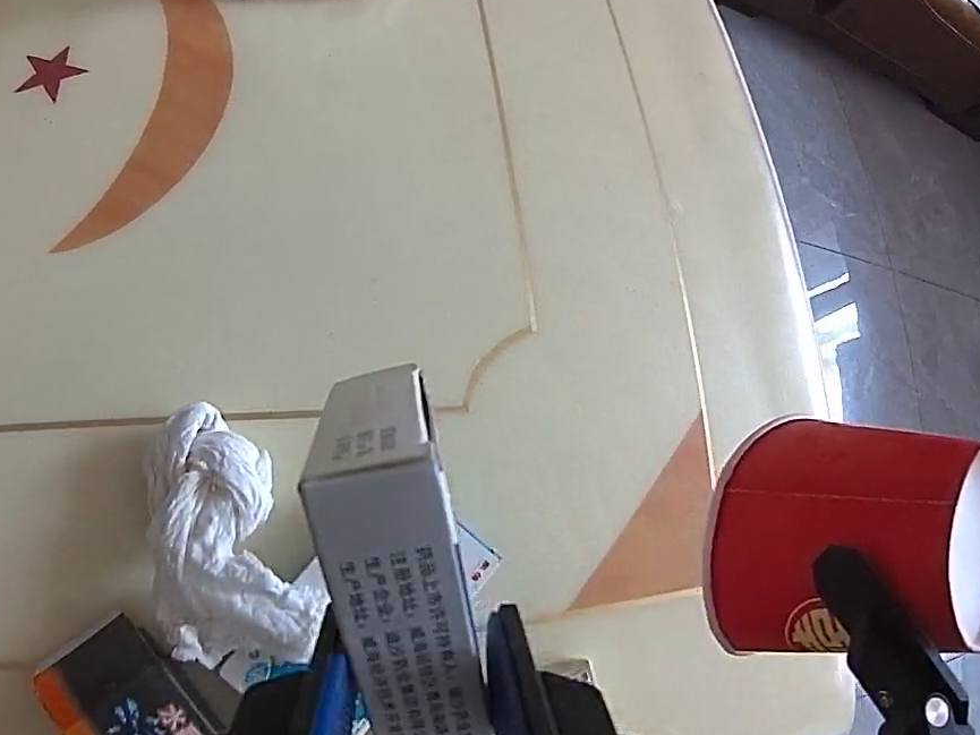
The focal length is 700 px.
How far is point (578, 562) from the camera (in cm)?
32.7
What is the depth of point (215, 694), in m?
0.262
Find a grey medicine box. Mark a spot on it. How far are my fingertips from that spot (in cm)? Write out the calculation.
Where the fingertips would meet: pixel (424, 640), depth ~ 13.1 cm
Grey medicine box: pixel (391, 603), depth ~ 10.2 cm
Ahead = object depth - fingertip depth = 10.2 - 13.1 = -2.9 cm
Right of the fingertips ~ -0.5 cm
Down from the fingertips ~ -1.3 cm
Distance = sqrt(ahead**2 + right**2 + down**2) = sqrt((-2.9)**2 + (-0.5)**2 + (-1.3)**2) = 3.2 cm
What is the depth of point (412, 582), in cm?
10.1
